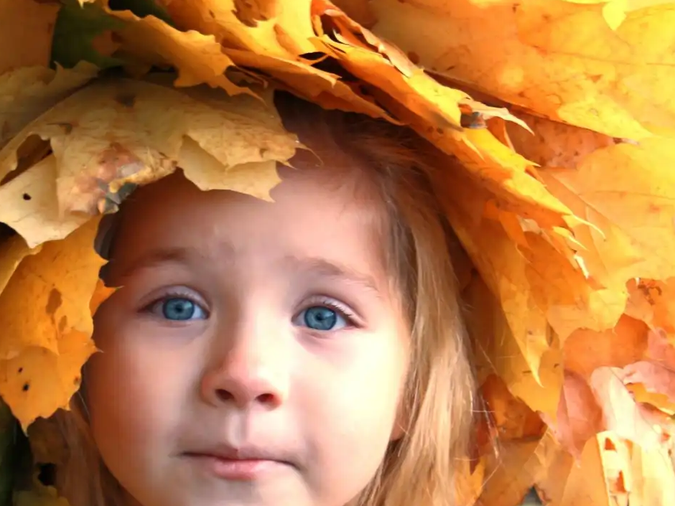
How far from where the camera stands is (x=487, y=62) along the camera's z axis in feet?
4.53

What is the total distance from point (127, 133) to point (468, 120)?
1.04ft

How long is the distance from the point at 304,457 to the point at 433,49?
1.42ft

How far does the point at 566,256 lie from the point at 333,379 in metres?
0.27

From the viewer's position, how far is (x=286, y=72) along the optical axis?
1.32 metres

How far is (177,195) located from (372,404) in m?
0.30

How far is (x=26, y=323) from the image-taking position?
1.26 meters

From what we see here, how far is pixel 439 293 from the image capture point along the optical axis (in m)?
1.59

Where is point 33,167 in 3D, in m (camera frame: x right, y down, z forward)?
(-0.28, -0.08, 1.26)

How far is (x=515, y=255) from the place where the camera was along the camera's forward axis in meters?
1.47

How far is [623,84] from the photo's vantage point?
139 centimetres

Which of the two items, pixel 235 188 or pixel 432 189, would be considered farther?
pixel 432 189

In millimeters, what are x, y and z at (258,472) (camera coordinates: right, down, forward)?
(-80, 224, 1401)

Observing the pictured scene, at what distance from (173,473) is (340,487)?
183 millimetres

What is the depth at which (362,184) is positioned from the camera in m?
1.49

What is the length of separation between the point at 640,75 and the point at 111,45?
52cm

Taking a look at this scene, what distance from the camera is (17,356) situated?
129 cm

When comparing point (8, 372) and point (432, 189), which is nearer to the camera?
point (8, 372)

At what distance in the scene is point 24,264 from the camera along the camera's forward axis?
1.28 m

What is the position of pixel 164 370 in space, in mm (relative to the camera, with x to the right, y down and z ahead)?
(-176, 119, 1396)

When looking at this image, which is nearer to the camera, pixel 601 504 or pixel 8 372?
pixel 8 372
